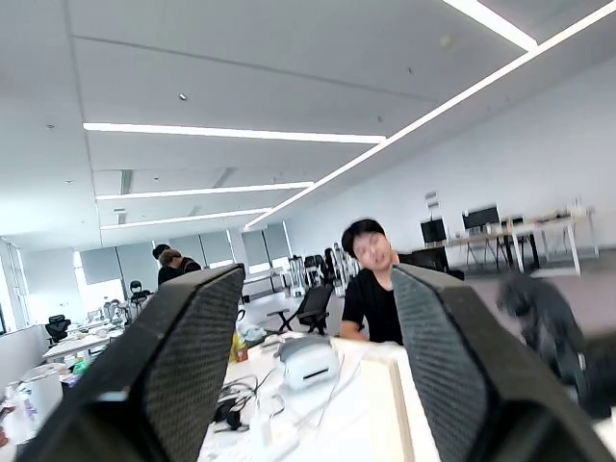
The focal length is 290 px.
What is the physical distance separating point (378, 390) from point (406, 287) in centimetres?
23.6

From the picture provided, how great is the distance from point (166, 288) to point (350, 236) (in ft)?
3.78

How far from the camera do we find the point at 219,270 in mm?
83

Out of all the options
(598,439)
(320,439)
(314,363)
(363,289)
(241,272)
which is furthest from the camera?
(363,289)

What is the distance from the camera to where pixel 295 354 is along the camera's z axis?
0.81m

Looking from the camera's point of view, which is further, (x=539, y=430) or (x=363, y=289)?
(x=363, y=289)

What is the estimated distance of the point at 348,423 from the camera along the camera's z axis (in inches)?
22.92

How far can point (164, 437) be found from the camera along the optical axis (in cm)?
5.8

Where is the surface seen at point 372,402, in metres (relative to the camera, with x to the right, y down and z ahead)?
(0.057, 0.148, 0.287)

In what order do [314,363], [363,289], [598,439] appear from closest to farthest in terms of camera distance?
[598,439] → [314,363] → [363,289]

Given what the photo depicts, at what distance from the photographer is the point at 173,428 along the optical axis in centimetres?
6.1

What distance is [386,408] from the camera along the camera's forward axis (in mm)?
273

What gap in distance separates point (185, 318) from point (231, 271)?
2.6cm

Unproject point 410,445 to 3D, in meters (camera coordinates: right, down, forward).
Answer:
(0.086, 0.173, 0.262)

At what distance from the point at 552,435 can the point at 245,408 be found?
0.83 m

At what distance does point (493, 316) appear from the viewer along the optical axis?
0.203 feet

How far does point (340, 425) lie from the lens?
22.93 inches

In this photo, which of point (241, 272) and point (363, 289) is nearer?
point (241, 272)

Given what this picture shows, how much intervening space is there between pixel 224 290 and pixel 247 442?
0.60 metres

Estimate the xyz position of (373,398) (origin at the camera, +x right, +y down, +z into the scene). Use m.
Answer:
(0.058, 0.143, 0.285)

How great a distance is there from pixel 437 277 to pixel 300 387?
2.533 feet

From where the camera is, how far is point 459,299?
0.07 metres

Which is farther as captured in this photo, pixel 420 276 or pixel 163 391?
pixel 420 276
